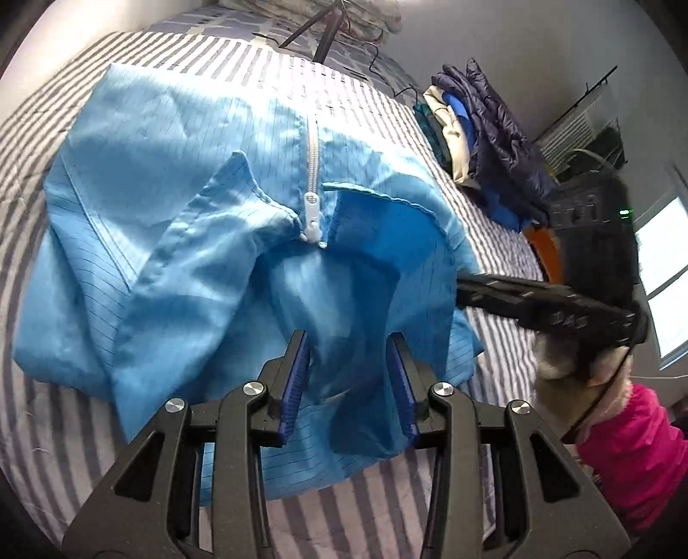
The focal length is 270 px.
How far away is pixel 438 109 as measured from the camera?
1.442 ft

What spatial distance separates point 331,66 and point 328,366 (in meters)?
0.665

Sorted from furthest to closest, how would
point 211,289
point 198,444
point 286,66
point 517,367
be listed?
point 286,66 > point 517,367 > point 211,289 > point 198,444

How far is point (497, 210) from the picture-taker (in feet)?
1.395

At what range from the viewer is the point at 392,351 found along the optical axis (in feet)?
0.344

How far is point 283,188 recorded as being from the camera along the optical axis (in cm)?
15.4

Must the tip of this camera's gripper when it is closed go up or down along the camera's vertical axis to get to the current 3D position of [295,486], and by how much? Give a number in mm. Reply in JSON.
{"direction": "down", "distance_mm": 62}

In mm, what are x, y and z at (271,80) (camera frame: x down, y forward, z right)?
(-286, 301, -105)

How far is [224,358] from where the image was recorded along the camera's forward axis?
4.29 inches

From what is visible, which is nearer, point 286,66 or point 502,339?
point 502,339

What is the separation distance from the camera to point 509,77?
1075mm

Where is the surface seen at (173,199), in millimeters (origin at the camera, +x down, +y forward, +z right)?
(-43, 124, -96)

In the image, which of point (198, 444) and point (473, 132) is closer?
point (198, 444)

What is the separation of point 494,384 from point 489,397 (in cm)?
1.9

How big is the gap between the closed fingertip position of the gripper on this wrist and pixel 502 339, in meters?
0.247

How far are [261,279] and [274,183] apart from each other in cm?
6.3

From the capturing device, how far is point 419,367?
0.301 feet

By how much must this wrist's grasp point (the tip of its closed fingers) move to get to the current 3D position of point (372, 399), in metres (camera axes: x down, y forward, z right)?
(0.027, -0.007, 0.015)

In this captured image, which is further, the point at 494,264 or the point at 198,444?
the point at 494,264

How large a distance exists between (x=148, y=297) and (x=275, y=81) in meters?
0.361

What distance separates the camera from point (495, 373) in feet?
0.789

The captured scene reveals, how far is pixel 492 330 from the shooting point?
0.273 metres

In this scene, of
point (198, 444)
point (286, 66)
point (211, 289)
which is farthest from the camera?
point (286, 66)

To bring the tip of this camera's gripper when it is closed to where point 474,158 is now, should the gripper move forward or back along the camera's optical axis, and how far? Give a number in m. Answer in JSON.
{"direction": "forward", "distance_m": 0.231}

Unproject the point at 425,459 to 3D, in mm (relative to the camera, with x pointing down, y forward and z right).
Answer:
(134, 154, 60)

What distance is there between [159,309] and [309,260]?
7.9 cm

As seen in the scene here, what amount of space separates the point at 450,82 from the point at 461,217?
29.3 centimetres
